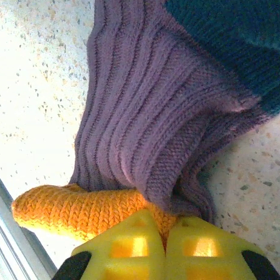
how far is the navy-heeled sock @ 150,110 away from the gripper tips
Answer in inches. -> Distance is 1.8 in.
